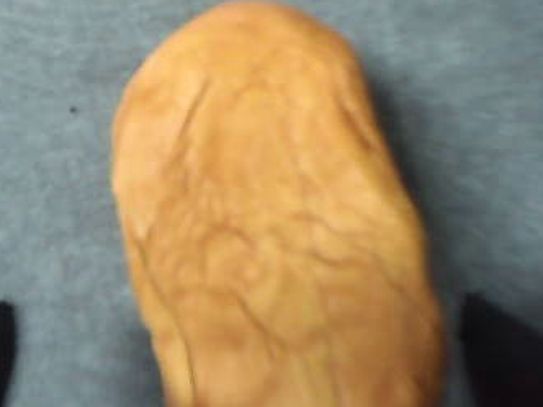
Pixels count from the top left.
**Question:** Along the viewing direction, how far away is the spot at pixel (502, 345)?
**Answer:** Roughly 0.106 m

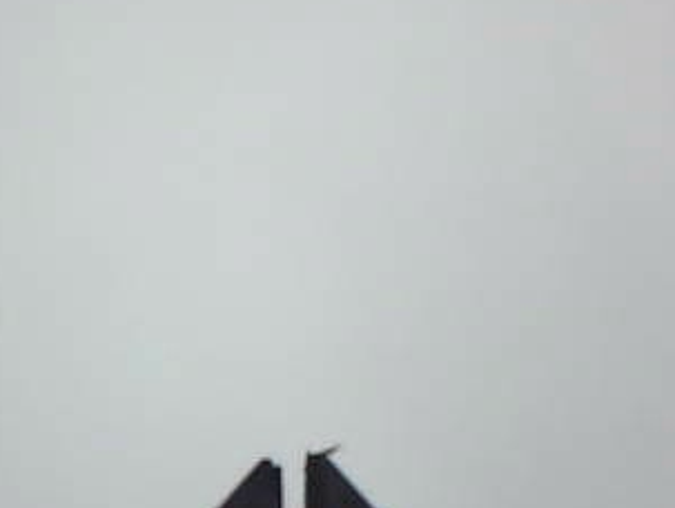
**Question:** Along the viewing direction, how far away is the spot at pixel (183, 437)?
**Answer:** Roughly 0.785 m

